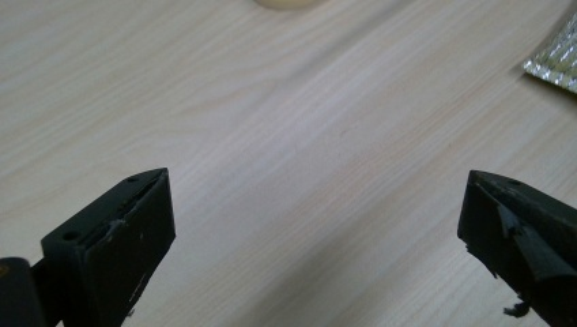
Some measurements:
<question>Point (140, 55) and point (366, 141): which one is nearer to the camera?</question>
<answer>point (366, 141)</answer>
<question>Judging from the image, how far is point (434, 184) from point (451, 279)? Roughly is fine. Don't use digits.</question>
<answer>five centimetres</answer>
<question>Is the gap between the camera and the sponge at (557, 57) smaller than 40 centimetres?</question>
<answer>yes</answer>
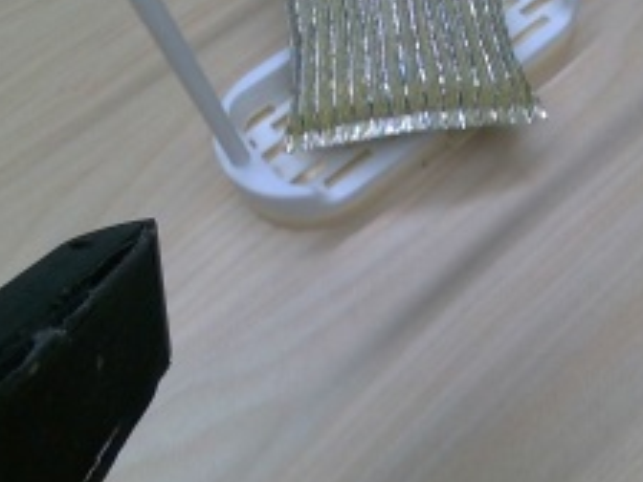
<question>Point (196, 477) and point (228, 78): which one is nearer to the camera?</question>
<answer>point (196, 477)</answer>
<question>Judging from the image, how far is point (297, 377) from point (420, 30)? Roughly is fine. Don't use digits.</question>
<answer>fourteen centimetres</answer>
<question>Is the gap between the camera and the sponge at (403, 1) smaller than 40 centimetres?</question>
<answer>yes</answer>
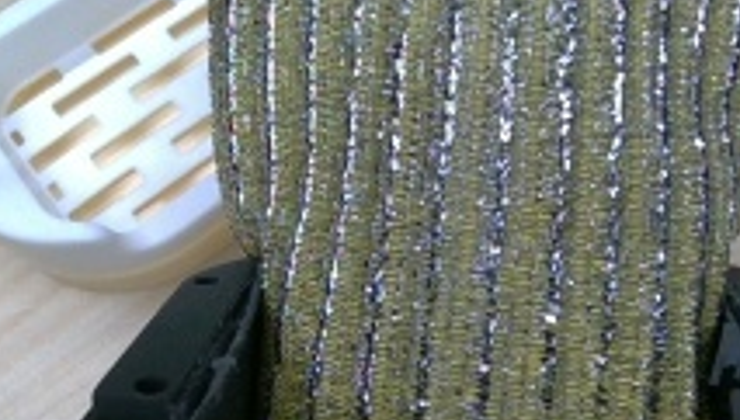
<question>Point (64, 390) and the glittery gold-and-silver scrub sponge at (498, 262): which one is nearer to the camera?</question>
<answer>the glittery gold-and-silver scrub sponge at (498, 262)</answer>
<question>Judging from the image, how far is point (137, 390) from the glittery gold-and-silver scrub sponge at (498, 262)? Roughly is fine. Don't use digits.</question>
<answer>four centimetres</answer>
<question>Is the gap between the camera and point (564, 317) smaller than 10 centimetres?</question>
<answer>yes</answer>
